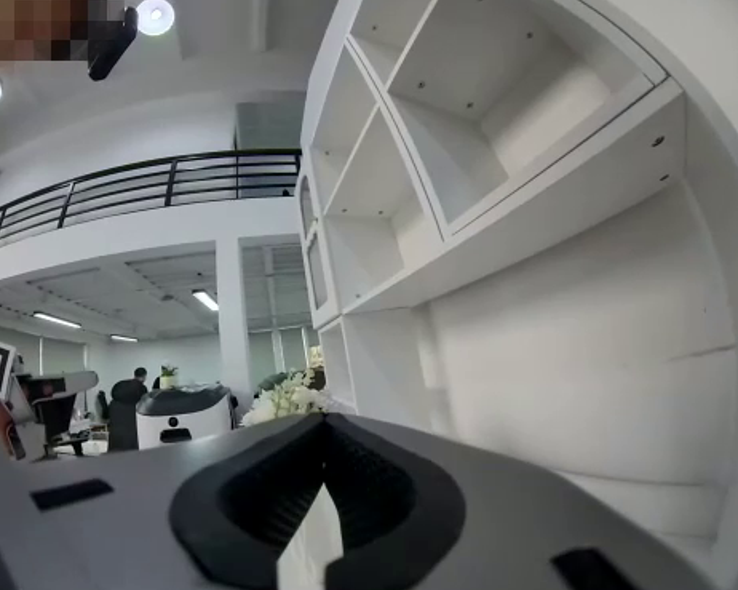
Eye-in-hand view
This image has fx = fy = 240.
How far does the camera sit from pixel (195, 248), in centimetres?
190.5 centimetres
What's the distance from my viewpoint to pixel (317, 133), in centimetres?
72.2 centimetres
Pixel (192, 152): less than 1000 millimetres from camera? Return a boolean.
false
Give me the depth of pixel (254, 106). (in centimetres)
269.5 centimetres
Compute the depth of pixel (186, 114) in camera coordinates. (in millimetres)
2315 millimetres
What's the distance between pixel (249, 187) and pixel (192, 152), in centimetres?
118.8 centimetres
